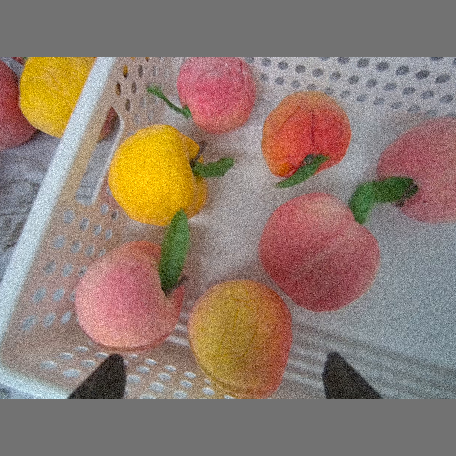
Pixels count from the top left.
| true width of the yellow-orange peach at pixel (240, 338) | 6.3 centimetres. |
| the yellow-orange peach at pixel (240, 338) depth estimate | 14.1 centimetres. |
